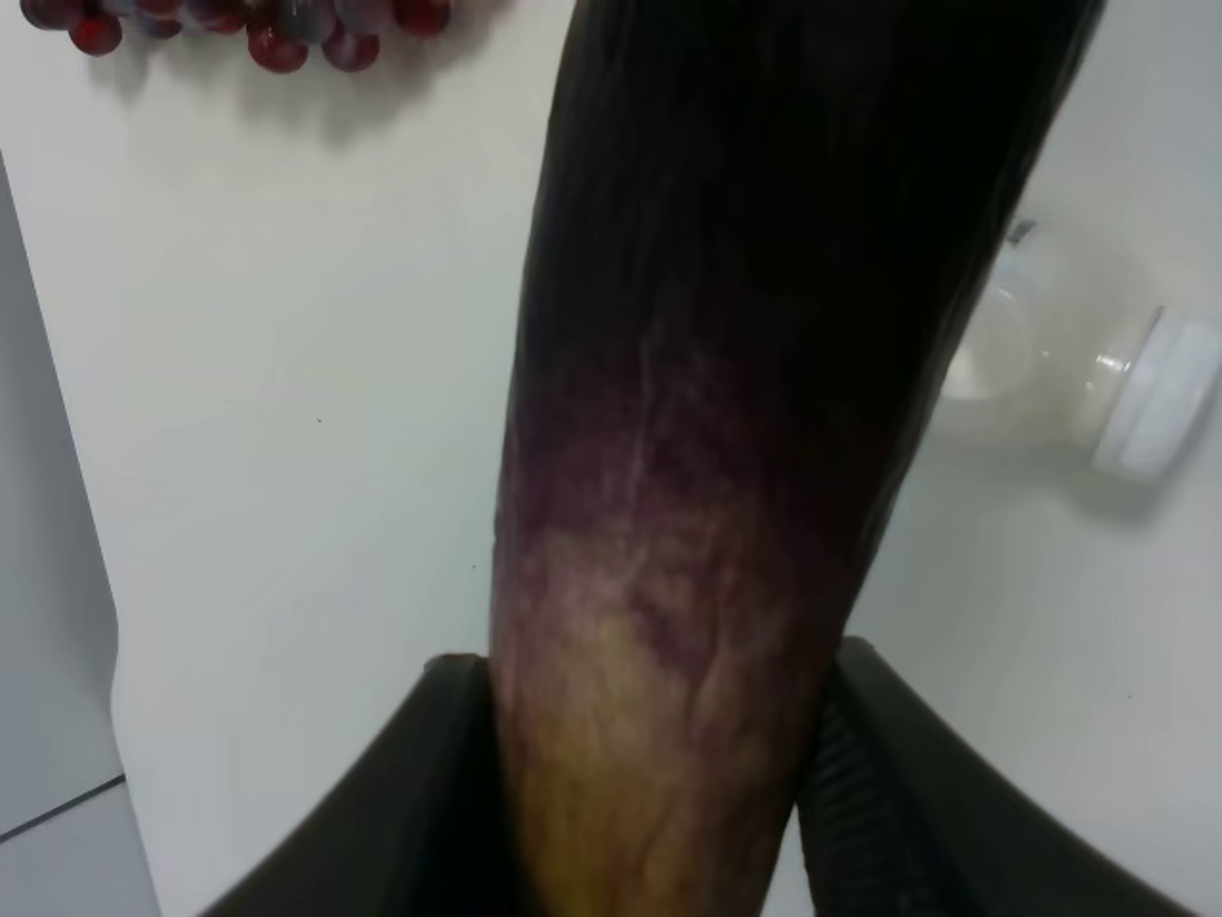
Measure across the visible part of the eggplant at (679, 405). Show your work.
True size ≈ 3.2 cm
Edges: (515, 343), (896, 487)
Size in the image = √((896 - 515)² + (487 - 343)²) = 407 px
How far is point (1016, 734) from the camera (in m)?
0.33
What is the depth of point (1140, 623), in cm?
30.8
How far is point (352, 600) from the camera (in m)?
0.45
